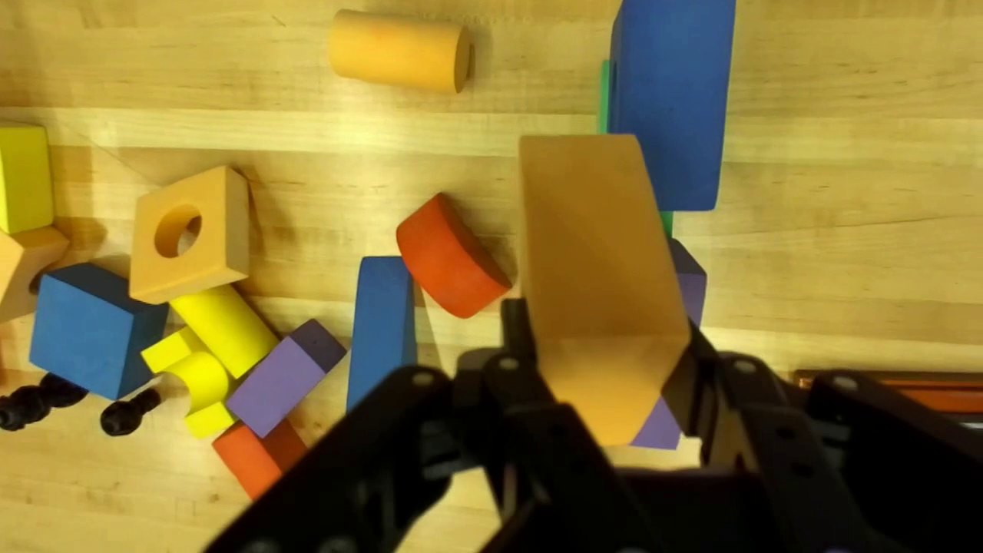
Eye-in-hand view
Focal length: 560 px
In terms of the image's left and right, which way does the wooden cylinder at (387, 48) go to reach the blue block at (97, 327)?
Left
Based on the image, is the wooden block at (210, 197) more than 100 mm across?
No
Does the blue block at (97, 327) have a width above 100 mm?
No
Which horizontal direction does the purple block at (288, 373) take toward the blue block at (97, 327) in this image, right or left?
Left
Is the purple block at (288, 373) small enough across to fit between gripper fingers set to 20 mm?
No
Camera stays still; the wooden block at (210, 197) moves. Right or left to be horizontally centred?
Right
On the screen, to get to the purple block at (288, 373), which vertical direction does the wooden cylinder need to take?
Down
